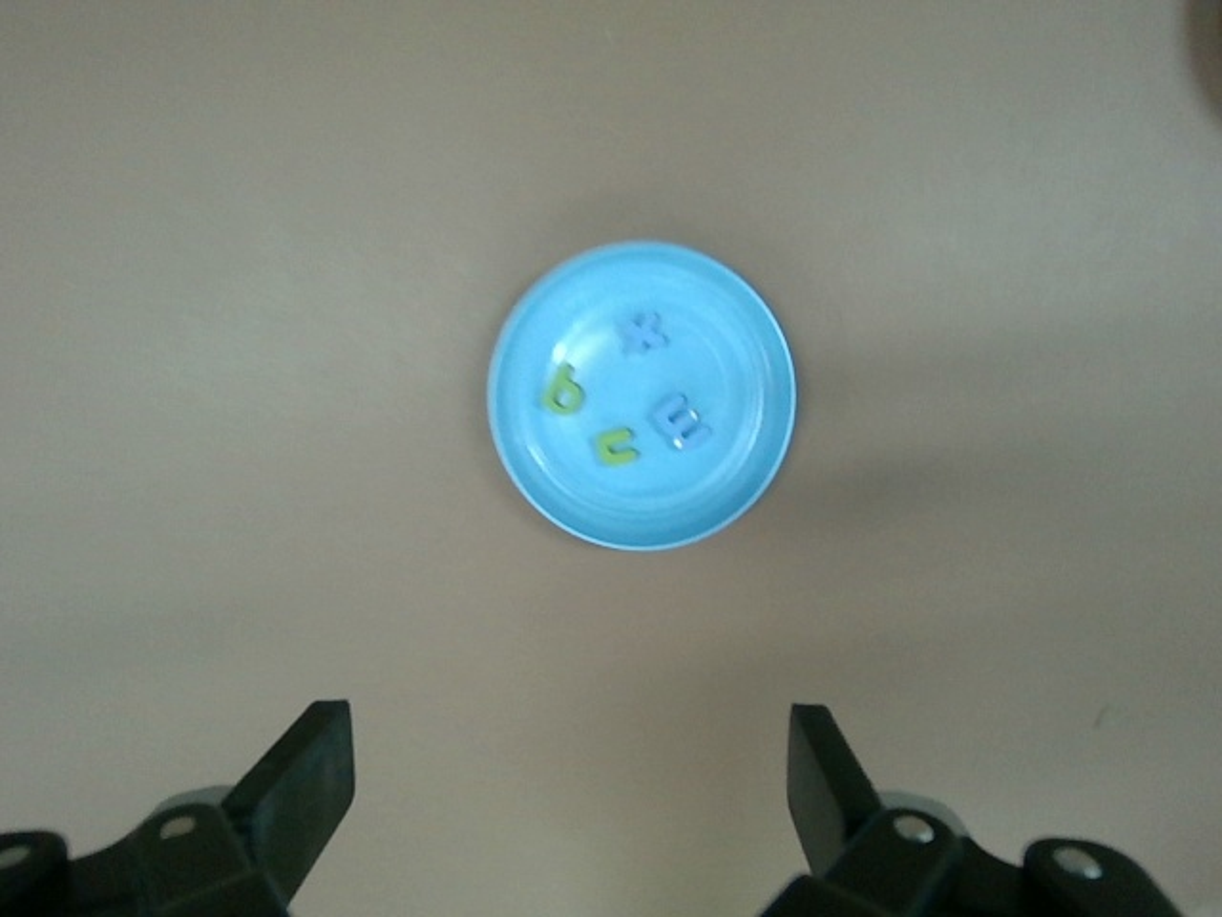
Is the breadth of the blue plate located at (642, 392) smaller than 13 in? Answer yes or no. Yes
From where this photo was taken, how far away is the blue plate located at (642, 392)? 19.8 in
